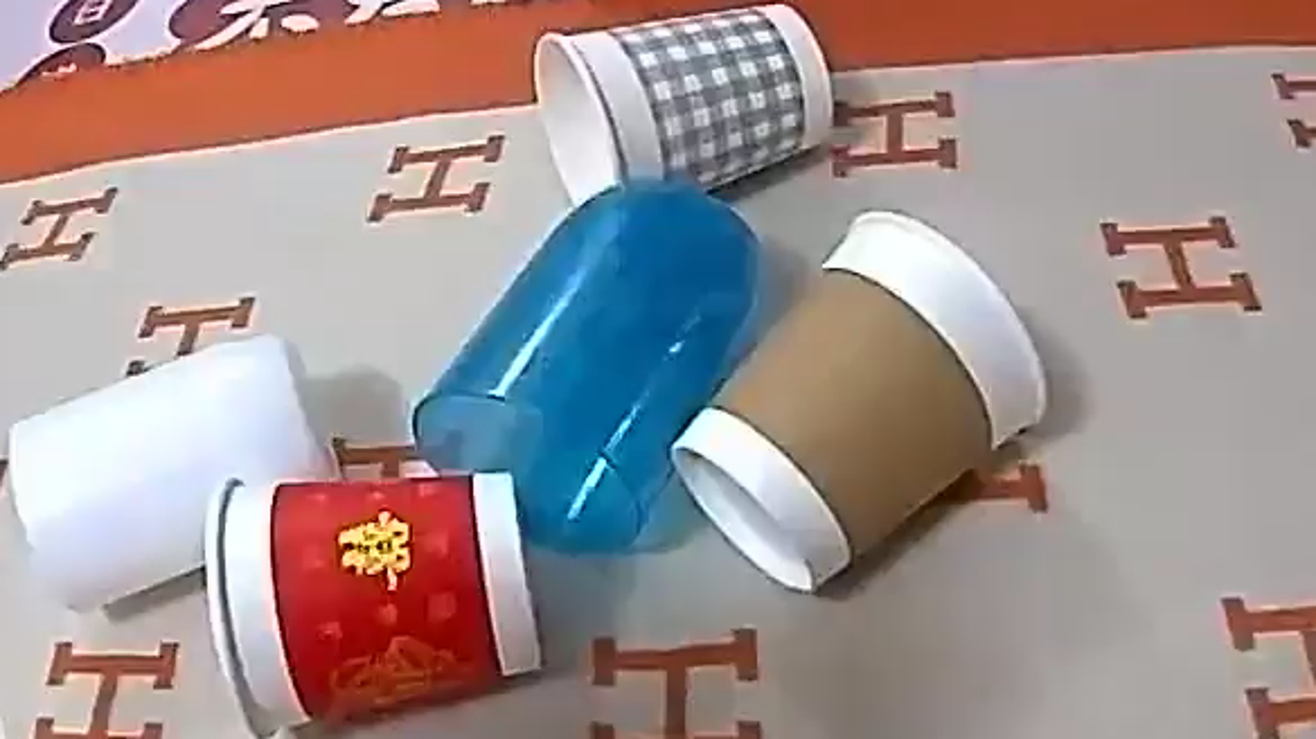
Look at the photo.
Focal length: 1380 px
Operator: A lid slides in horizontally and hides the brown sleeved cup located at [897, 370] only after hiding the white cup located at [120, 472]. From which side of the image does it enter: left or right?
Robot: left
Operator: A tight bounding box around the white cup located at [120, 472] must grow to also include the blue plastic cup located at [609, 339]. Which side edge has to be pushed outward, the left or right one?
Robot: right
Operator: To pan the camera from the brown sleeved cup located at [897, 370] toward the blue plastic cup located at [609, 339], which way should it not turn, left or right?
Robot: right
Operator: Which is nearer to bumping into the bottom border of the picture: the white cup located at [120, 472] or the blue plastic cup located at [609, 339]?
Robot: the white cup
